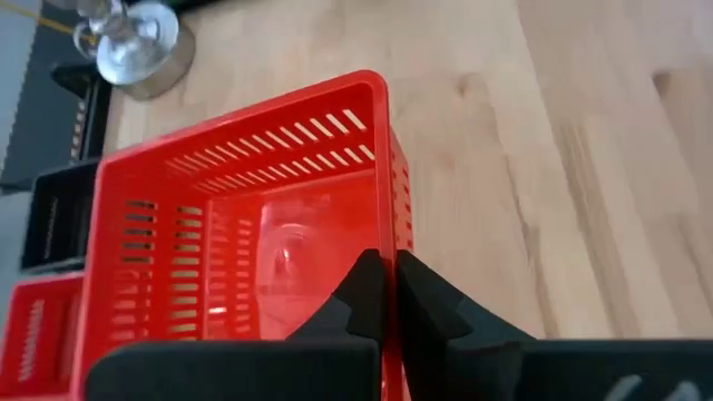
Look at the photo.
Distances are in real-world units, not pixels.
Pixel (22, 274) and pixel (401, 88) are 427 millimetres apart.
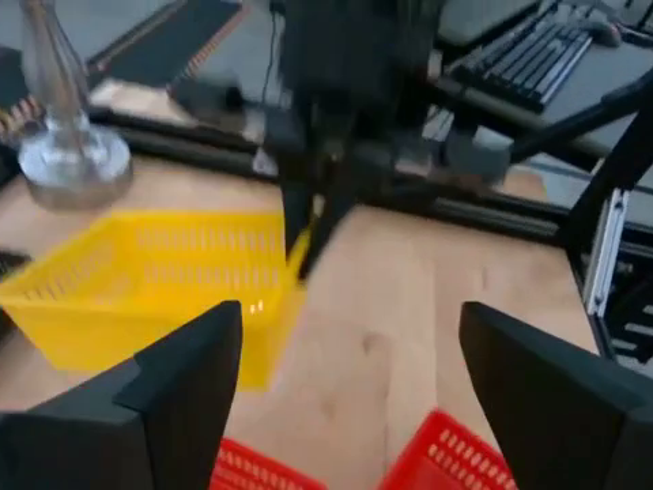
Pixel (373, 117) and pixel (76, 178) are 423 millimetres apart.
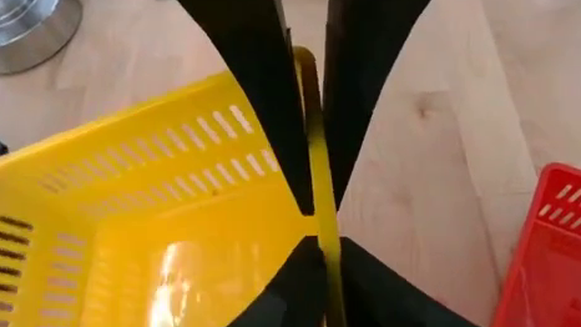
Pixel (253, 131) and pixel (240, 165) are 19 millimetres apart.
